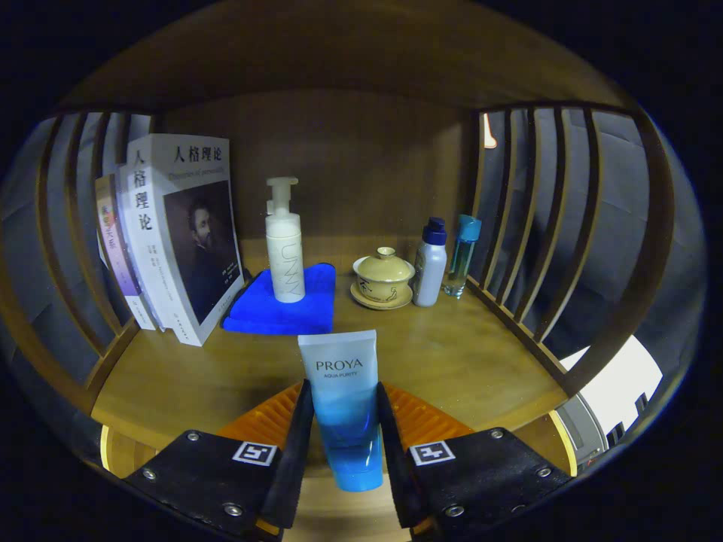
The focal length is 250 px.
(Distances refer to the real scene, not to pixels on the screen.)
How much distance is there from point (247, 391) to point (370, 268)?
0.713 feet

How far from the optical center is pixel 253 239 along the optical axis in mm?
365

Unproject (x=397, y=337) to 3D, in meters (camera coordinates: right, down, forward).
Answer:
(0.043, 0.090, 0.280)

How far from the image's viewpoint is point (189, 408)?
5.85 inches

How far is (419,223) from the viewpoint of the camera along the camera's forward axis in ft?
1.345

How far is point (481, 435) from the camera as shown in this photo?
2.40 inches

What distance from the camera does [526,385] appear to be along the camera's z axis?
0.197m

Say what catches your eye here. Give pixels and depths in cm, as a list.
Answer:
- blue tube (342,407): 11.4 cm
- table (457,360): 24.2 cm

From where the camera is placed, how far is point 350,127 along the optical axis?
1.027 ft

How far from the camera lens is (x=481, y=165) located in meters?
0.340

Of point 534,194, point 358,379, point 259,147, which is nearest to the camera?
point 358,379

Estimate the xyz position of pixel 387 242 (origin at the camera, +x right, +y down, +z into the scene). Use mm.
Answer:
(45, -55, 418)

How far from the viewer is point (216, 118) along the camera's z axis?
10.11 inches

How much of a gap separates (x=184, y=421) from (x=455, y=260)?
16.32 inches

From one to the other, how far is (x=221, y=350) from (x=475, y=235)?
0.371 metres

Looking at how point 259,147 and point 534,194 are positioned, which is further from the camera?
point 259,147

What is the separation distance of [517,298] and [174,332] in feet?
4.188

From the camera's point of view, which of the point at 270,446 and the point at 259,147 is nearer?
the point at 270,446
